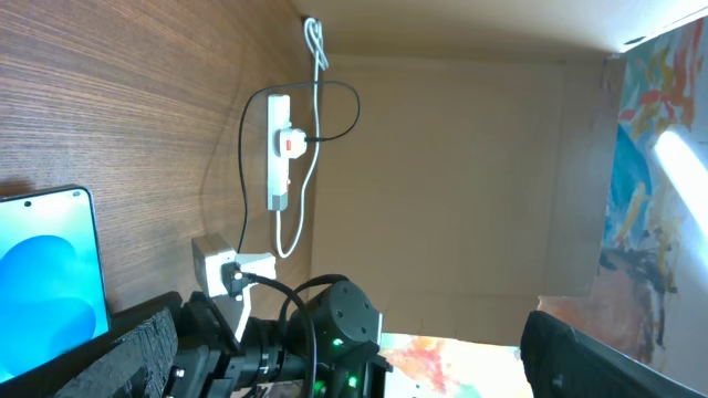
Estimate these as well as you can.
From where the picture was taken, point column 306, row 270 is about 39.3 in away.
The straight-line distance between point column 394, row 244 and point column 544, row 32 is 24.4 in.
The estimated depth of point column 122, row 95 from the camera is 11.2 in.
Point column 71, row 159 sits 9.7 in from the camera.
